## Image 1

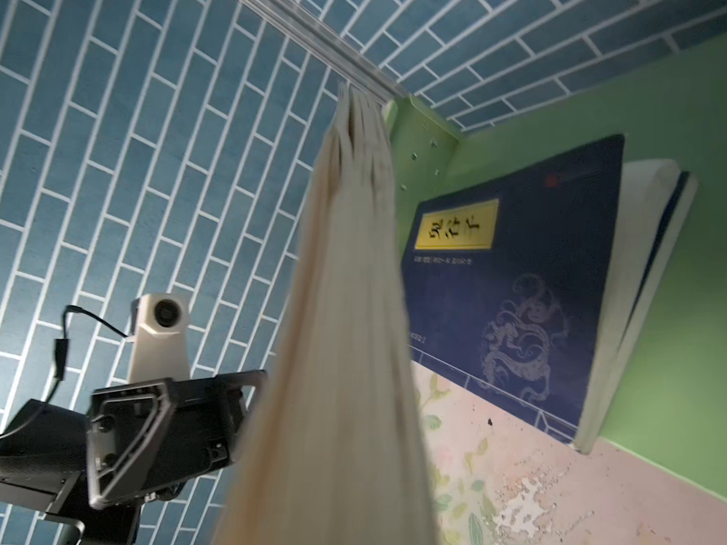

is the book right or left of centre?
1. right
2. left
1.
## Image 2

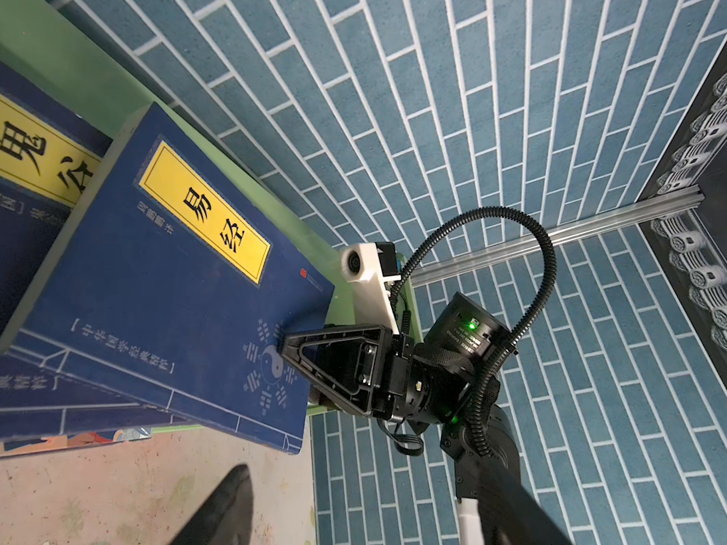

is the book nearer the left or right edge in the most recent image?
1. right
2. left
2.
